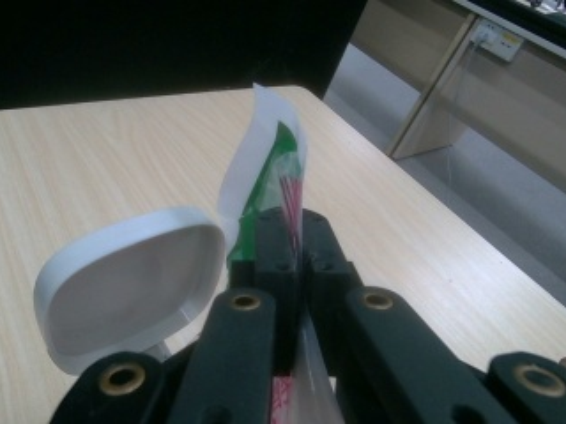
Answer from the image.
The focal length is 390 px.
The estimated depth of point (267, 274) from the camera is 0.080 m.
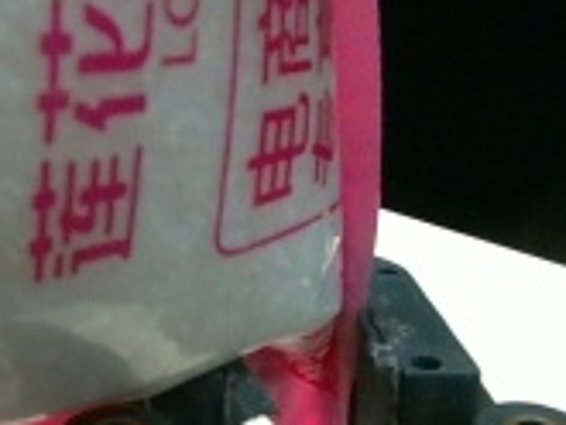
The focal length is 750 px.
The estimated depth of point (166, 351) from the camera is 0.073 m.
